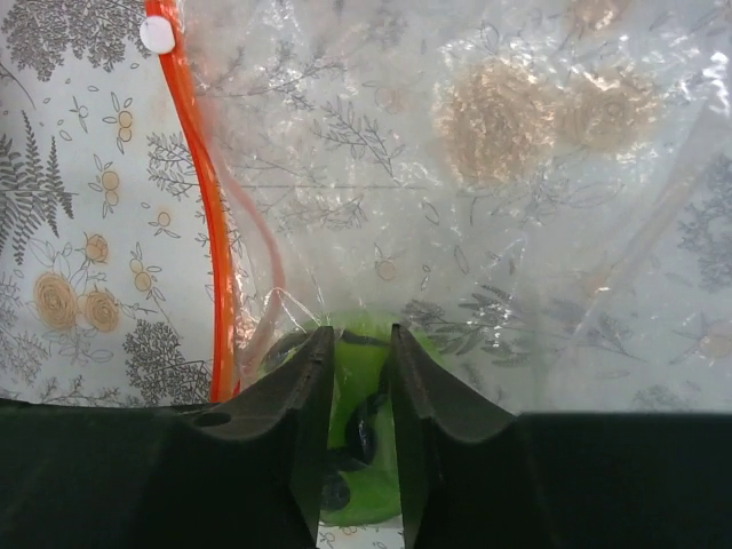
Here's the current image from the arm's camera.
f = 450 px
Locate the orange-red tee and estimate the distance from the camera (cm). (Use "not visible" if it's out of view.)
not visible
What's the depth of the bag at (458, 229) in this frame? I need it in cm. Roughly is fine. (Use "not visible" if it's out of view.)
20 cm or so.
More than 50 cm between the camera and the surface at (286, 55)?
no
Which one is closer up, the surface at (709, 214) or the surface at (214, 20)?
Closer: the surface at (709, 214)
